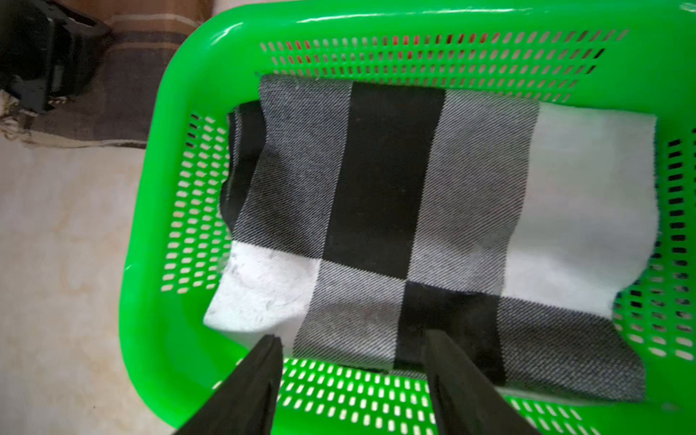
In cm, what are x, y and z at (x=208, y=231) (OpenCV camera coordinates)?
(-12.0, 1.3, 21.1)

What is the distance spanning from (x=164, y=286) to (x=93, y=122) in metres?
0.25

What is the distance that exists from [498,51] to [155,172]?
0.26 metres

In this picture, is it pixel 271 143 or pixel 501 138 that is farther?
pixel 271 143

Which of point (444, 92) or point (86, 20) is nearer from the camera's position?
point (444, 92)

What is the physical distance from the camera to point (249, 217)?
0.20 m

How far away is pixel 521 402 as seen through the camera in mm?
169

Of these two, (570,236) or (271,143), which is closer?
(570,236)

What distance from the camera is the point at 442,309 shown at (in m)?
0.19

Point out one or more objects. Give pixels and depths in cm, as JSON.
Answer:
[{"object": "folded scarf", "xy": [414, 210], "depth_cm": 20.8}, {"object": "basket", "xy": [158, 188], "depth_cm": 17.8}]

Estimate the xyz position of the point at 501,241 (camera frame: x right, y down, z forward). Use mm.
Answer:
(121, 19, 192)

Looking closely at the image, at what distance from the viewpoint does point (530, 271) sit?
0.616ft

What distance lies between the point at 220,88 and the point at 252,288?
155 millimetres

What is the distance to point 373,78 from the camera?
8.10 inches

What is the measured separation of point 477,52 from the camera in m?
0.17

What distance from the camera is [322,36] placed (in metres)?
0.17

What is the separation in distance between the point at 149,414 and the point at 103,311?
0.392 feet

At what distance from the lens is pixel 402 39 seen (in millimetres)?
171
